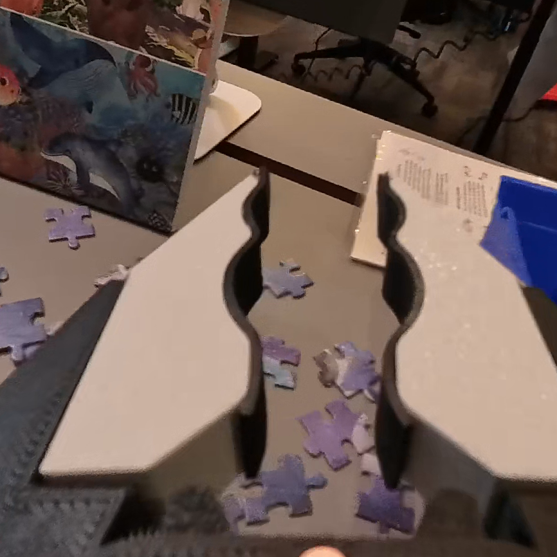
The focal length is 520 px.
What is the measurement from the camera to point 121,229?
1.189ft

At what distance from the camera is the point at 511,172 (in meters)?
0.511

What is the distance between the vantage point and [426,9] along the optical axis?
190.2cm

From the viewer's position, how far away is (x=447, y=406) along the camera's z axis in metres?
0.072

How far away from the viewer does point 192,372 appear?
3.13 inches

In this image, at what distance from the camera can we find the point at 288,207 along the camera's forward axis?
16.12 inches

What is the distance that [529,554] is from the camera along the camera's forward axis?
5.3 cm

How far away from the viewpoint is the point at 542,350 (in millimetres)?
78

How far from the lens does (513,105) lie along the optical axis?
205.9 cm
